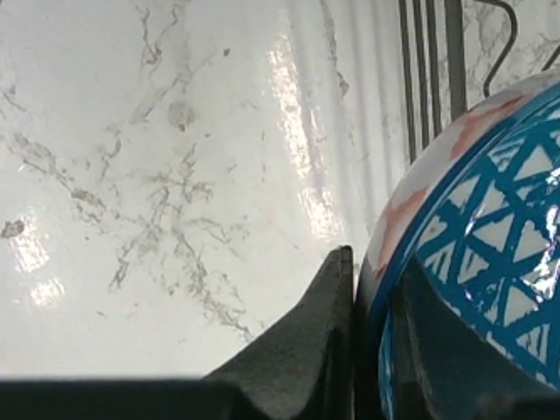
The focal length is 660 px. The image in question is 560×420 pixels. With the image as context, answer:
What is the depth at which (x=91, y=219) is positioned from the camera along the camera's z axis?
0.33 m

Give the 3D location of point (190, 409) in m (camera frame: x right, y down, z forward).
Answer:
(-0.004, 0.010, 0.035)

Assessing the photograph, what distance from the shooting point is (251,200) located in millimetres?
352

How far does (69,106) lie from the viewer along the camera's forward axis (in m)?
0.31

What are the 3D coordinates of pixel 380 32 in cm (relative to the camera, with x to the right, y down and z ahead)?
(5.2, -9.2, 33.4)

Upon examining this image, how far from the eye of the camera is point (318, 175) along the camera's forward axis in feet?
1.17

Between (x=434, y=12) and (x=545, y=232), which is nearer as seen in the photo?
(x=545, y=232)

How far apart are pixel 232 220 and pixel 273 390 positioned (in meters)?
0.28

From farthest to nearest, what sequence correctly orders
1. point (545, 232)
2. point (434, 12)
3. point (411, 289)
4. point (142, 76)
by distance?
1. point (434, 12)
2. point (142, 76)
3. point (545, 232)
4. point (411, 289)

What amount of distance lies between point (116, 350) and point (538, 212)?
26.2 centimetres

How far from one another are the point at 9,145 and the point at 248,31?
4.64 inches

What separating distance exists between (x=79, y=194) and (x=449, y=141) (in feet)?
0.80

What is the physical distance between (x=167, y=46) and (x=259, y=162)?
0.07 m

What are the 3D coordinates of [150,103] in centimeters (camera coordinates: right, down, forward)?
(-5.9, -5.0, 31.8)

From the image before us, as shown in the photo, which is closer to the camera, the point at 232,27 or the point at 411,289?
the point at 411,289

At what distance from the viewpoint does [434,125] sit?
1.196 ft

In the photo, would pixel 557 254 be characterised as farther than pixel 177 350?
No

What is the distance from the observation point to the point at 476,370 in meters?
0.08

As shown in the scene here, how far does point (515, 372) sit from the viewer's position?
7.8cm

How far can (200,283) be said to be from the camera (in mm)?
363

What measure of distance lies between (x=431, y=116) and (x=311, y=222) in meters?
0.09

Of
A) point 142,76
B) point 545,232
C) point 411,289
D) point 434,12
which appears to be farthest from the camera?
point 434,12

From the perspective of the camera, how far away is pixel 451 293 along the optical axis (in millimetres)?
163
